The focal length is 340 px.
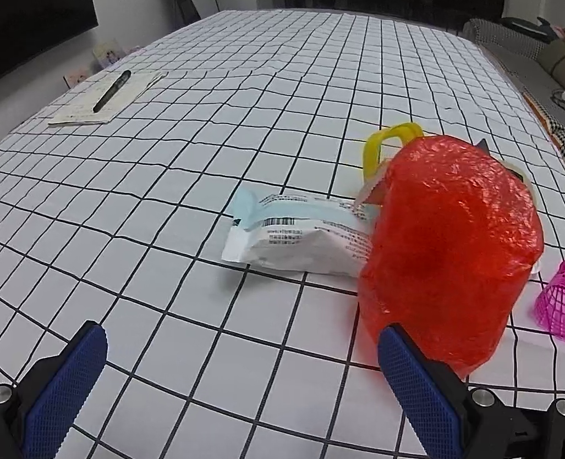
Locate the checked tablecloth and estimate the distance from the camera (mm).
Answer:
(188, 170), 309 mm

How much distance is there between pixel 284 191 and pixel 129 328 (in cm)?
16.7

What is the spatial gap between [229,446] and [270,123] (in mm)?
321

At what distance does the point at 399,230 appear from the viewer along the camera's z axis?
0.155 m

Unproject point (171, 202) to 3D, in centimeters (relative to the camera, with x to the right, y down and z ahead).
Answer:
(-9.4, -2.4, 27.7)

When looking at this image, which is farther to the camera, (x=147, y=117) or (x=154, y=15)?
(x=154, y=15)

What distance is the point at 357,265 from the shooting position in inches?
8.25

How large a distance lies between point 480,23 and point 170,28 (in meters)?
2.368

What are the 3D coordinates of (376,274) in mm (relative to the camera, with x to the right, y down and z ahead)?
(49, 23, 168)

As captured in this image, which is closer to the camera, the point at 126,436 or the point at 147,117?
the point at 126,436

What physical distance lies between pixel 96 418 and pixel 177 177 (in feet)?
0.720

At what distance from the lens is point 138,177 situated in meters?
0.303

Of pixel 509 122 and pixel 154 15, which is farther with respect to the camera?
pixel 154 15

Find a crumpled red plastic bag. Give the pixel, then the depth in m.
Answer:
(452, 253), 0.136 m

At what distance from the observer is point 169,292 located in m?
0.215

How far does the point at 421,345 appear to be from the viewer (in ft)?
0.488

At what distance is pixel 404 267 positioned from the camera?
0.156m

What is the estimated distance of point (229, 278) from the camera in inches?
8.81

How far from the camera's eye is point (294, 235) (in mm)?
202
